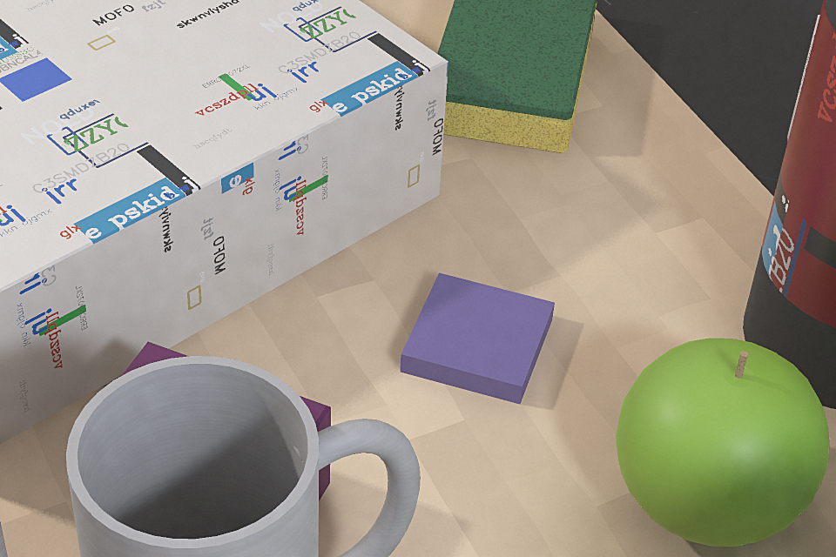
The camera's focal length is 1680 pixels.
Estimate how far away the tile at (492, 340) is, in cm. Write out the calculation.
True size ≈ 4.8 cm
Opposite edges: (416, 320), (538, 353)
Size in pixels = √((538 - 416)² + (353 - 320)²) = 126 px
Distance from the camera = focal length · true size / size in pixels = 1680 · 4.8 / 126 = 64.0 cm
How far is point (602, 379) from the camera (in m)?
0.628
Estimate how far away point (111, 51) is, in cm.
64.4
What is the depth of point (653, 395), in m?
0.548
